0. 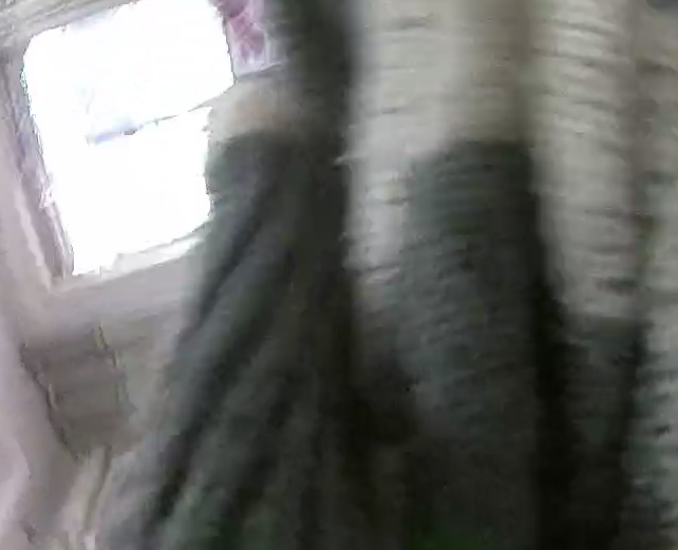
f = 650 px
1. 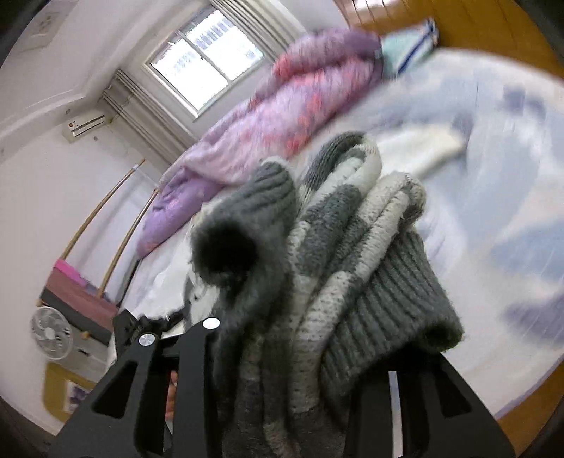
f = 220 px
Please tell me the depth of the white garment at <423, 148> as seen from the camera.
Approximately 0.32 m
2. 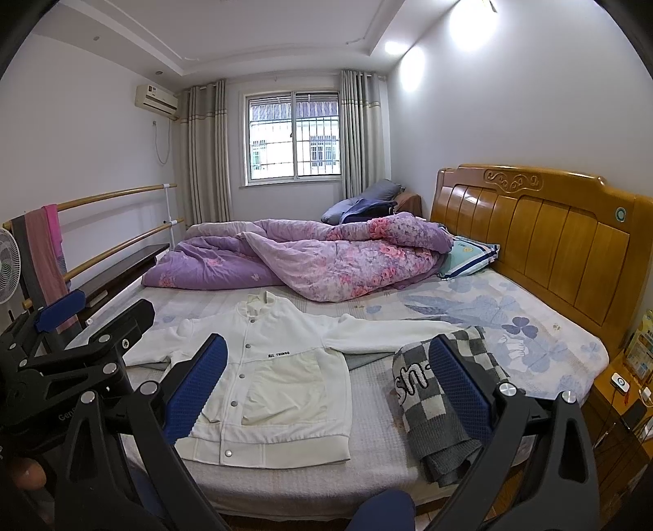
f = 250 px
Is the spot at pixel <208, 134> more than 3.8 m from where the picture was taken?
No
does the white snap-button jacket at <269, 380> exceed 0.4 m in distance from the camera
Yes
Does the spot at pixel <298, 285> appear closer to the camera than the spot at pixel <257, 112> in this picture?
Yes
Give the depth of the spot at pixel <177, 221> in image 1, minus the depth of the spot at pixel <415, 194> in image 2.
-1.58 m
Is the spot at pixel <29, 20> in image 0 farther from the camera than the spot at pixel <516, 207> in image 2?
Yes
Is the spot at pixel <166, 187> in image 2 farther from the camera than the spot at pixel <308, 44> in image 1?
Yes
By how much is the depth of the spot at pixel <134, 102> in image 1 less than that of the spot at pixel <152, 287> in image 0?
1.30 m
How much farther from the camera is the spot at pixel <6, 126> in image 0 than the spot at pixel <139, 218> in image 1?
1.25 m
